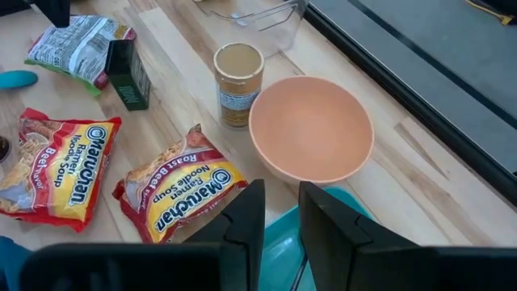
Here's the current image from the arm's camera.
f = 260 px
Operator: How far past the fingertips, in the pointing direction, is the peach bowl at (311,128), in centimeters?
Robot: 26.4
Operator: Tell me how the hand must move, in its own frame, to be at the dark green box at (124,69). (Unit: centimeters) Count right and up and forward as positive.
Robot: (-17.5, 3.1, 23.6)
Operator: Does the ray from the fingers go within 4.7 cm of the peach bowl?
Robot: No
